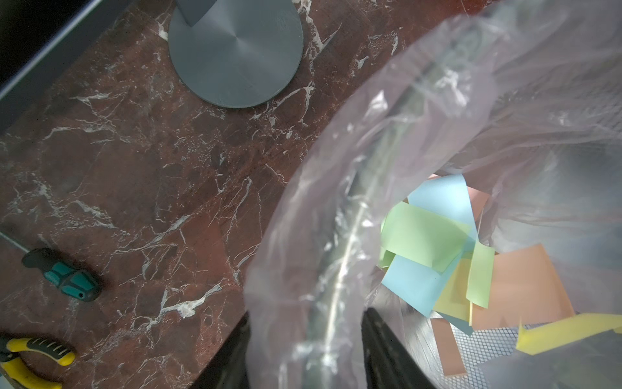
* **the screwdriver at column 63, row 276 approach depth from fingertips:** 142 mm.
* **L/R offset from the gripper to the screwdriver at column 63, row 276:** Left 317 mm.
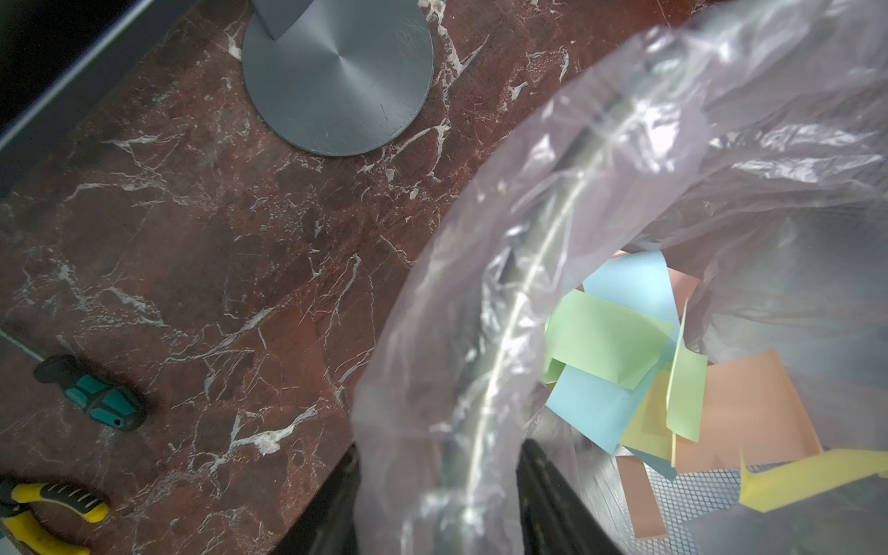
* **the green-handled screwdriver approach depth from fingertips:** 139 mm.
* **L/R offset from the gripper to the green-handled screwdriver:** Left 316 mm.
